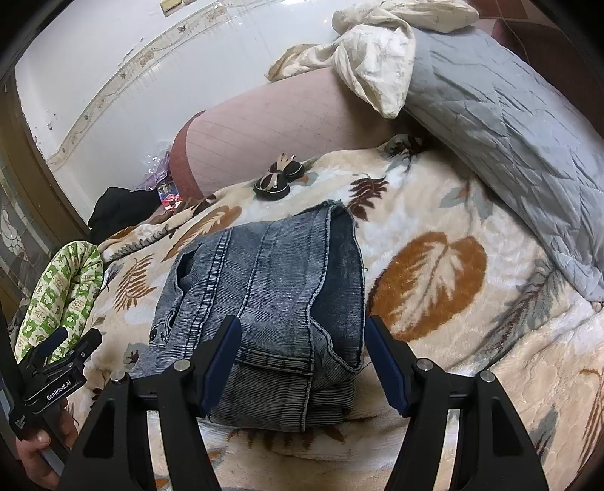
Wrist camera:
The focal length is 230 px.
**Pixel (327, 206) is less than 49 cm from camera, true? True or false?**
true

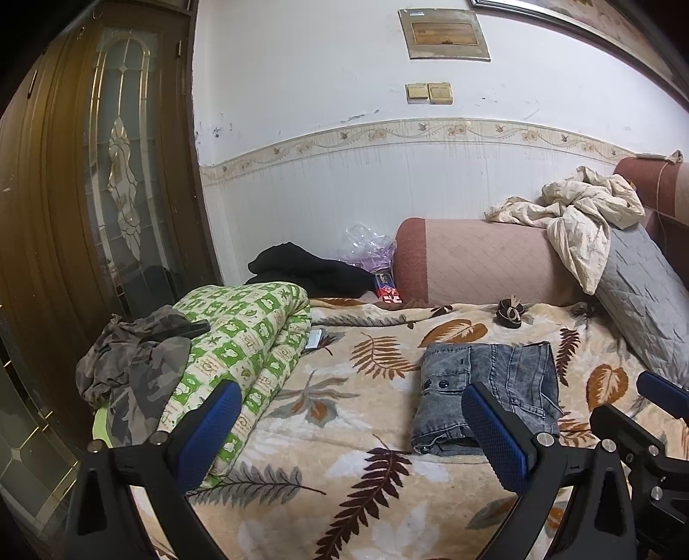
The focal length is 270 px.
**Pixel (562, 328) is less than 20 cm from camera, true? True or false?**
false

